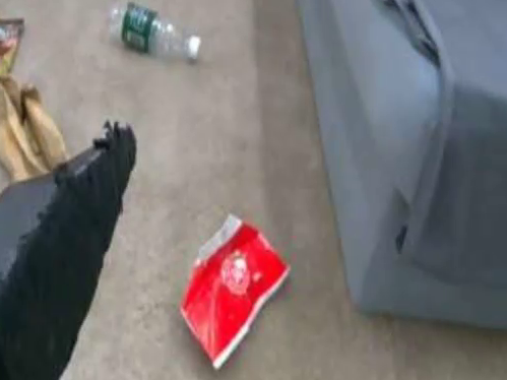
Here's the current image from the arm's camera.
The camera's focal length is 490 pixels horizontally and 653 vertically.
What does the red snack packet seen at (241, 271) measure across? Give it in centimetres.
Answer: I'd estimate 9.4 cm.
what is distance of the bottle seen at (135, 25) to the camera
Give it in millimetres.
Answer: It's about 937 mm away.
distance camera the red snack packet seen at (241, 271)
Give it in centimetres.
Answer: Estimated at 62.6 cm.
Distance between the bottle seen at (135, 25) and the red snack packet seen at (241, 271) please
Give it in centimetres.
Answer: It's about 48.8 cm.
